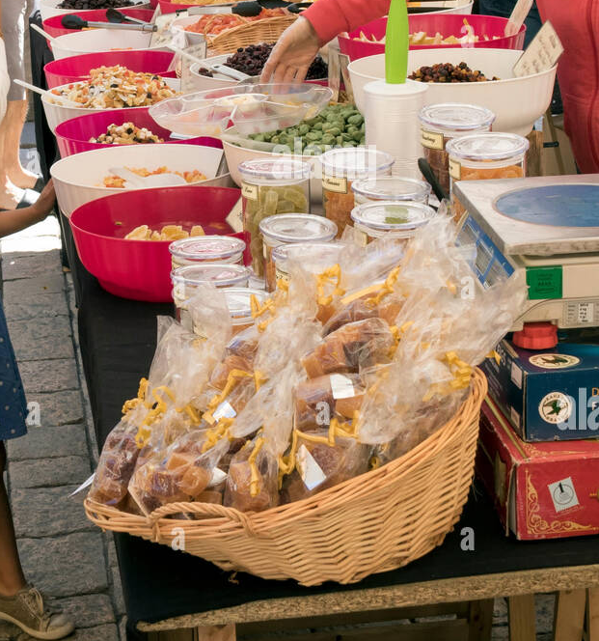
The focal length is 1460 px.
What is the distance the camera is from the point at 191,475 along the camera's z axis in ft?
6.26

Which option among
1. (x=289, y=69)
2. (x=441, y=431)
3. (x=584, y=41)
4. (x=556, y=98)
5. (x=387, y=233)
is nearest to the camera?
(x=441, y=431)

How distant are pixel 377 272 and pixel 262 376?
264mm

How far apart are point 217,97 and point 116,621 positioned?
4.13 feet

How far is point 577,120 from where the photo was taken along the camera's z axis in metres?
2.91

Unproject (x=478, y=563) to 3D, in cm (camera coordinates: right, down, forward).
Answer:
(24, 33, 199)

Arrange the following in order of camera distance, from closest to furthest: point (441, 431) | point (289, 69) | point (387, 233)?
point (441, 431)
point (387, 233)
point (289, 69)

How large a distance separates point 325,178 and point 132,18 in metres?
2.03

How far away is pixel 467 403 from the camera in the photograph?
6.42 feet

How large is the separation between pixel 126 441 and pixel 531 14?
153 inches

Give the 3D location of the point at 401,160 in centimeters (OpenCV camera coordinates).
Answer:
(19, -30, 272)

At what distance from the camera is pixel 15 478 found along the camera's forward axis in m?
4.28

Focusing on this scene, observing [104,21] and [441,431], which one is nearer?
[441,431]

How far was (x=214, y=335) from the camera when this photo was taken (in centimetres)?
209

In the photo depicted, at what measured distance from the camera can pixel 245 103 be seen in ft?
9.87

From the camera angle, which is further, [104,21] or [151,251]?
[104,21]

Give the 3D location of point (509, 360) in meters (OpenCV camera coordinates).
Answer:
(0.29, 0.06, 2.04)

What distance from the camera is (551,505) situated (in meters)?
1.99

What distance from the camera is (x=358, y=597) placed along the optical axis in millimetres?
1960

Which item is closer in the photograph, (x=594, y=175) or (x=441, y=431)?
(x=441, y=431)

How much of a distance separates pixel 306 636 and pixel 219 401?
3.74 feet

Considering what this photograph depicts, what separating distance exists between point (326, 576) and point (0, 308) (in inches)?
61.5

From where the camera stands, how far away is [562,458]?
1.97 meters
